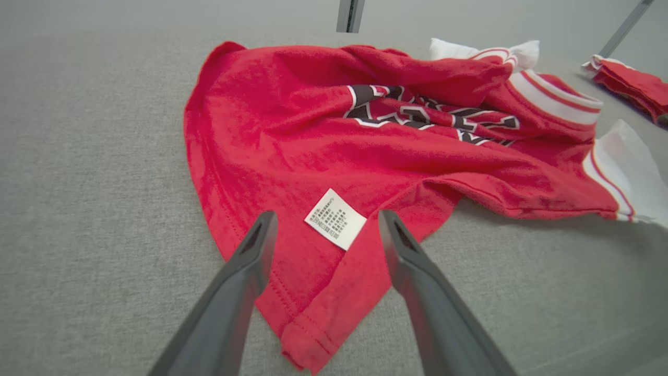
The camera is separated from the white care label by sixteen centimetres.
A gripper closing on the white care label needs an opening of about three centimetres.
